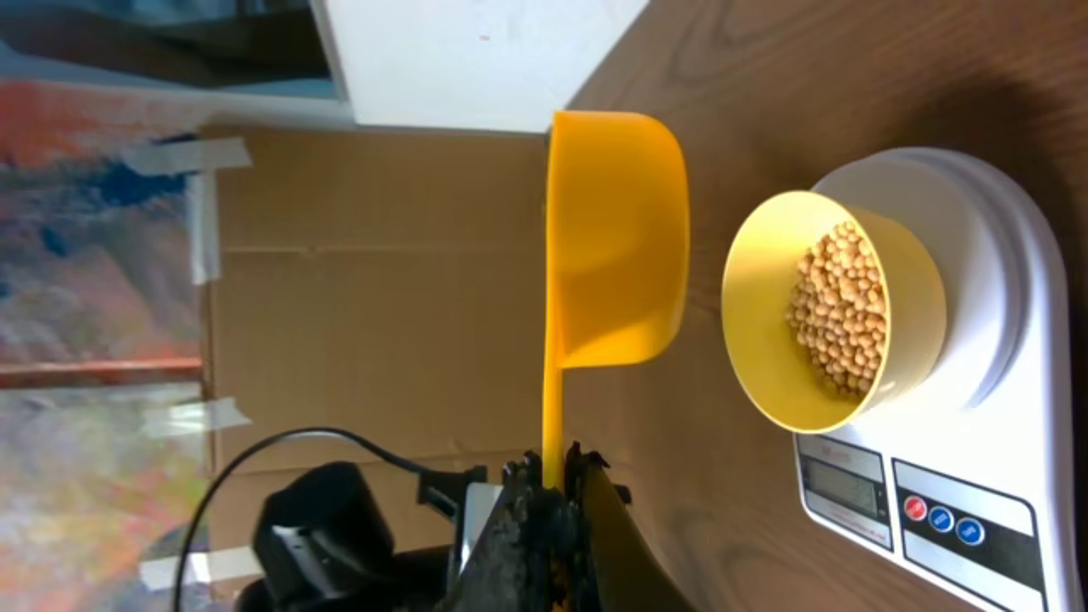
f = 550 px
- Quick one: is the bowl under 16 centimeters wide? Reply YES or NO.
= YES
- Could you estimate how far the yellow scoop is from the camera (centimetres)?
= 10.7
- Using depth, how far is the scale @ (935, 481) from the bowl @ (799, 215) (centimetres)?
= 14.6
- please estimate depth for the scale
Use centimetres.
= 26.5
